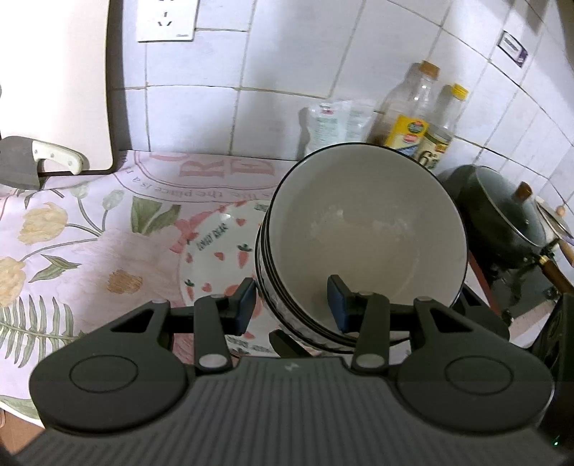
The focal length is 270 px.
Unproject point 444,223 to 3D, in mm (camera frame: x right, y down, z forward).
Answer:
(104, 1, 159)

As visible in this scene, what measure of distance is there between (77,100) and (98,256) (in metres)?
0.241

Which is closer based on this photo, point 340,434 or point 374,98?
point 340,434

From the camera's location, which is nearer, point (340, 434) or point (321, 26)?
point (340, 434)

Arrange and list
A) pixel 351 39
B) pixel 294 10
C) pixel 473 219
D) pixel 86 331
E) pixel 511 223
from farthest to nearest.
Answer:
1. pixel 473 219
2. pixel 511 223
3. pixel 351 39
4. pixel 294 10
5. pixel 86 331

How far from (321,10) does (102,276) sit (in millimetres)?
471

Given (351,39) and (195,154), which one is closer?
(351,39)

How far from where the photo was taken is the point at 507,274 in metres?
0.530

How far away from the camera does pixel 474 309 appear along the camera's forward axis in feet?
0.525

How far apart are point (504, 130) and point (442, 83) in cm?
28.7

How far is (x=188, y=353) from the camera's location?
25.1 cm

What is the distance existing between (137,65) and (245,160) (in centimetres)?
25.9

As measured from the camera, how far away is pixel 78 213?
32.2 centimetres

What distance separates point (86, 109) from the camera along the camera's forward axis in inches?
11.55

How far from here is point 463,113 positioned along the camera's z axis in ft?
1.505

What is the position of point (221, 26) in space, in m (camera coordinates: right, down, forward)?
(-0.095, -0.275, 0.294)

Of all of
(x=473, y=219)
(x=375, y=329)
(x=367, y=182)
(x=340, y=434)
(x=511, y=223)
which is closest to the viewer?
(x=340, y=434)

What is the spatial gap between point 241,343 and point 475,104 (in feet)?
2.042

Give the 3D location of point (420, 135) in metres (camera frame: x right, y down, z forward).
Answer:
(0.236, -0.155, 0.423)

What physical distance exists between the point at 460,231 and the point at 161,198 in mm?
386

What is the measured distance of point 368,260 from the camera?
183mm

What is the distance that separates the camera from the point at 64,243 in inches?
11.24

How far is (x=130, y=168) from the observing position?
0.401m
